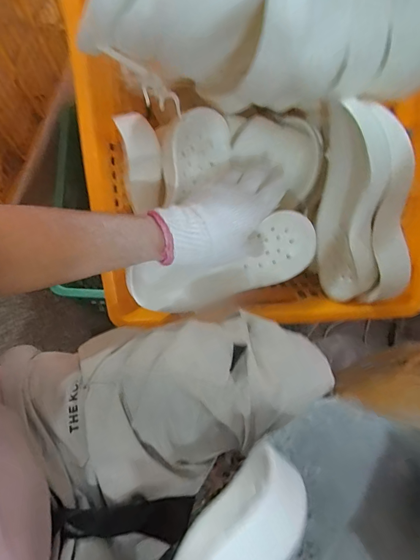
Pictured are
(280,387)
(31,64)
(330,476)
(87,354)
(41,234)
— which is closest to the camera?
(41,234)

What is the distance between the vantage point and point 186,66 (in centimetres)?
34.5

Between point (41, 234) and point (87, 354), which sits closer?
point (41, 234)

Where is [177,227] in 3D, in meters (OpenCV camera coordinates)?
(-0.034, -0.056, 0.360)

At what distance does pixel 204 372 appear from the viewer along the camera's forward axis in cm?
35.7

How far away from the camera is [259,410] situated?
349mm

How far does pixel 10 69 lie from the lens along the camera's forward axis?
634 mm

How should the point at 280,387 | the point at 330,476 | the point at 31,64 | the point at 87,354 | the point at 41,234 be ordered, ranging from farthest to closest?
the point at 31,64 > the point at 330,476 > the point at 87,354 > the point at 280,387 > the point at 41,234

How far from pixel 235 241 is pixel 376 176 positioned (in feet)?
0.645

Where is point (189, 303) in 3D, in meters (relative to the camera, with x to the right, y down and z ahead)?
(-0.029, 0.033, 0.480)

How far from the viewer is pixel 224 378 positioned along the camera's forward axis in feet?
1.158

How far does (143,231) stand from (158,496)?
30.0 centimetres

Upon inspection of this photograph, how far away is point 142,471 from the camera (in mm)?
354

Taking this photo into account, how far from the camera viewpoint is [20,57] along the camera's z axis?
67.2 cm

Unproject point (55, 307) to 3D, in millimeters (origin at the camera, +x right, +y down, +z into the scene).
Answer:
(-494, 87, 1078)

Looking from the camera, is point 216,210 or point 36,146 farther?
point 36,146

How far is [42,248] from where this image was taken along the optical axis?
0.319 meters

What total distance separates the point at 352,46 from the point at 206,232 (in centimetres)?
26.4

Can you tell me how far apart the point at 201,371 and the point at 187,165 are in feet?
0.949

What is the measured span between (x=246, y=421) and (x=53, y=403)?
0.207 m

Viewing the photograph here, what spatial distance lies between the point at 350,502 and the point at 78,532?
1.500 feet

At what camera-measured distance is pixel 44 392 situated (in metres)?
0.378
